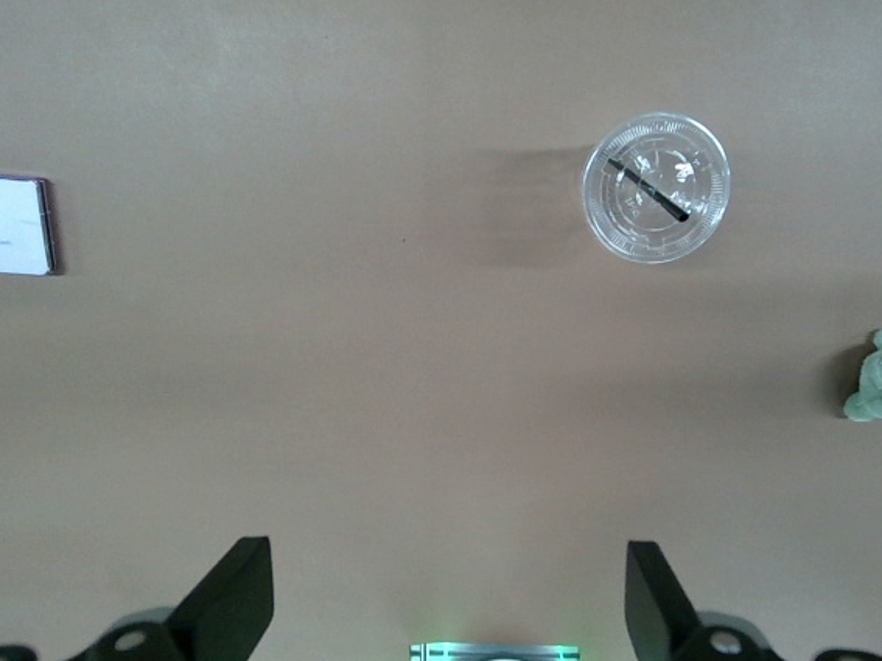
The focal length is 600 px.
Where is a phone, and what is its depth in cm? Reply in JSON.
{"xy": [22, 224], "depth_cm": 52.5}
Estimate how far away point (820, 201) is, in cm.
54.2
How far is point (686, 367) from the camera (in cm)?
59.1
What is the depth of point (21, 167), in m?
0.527
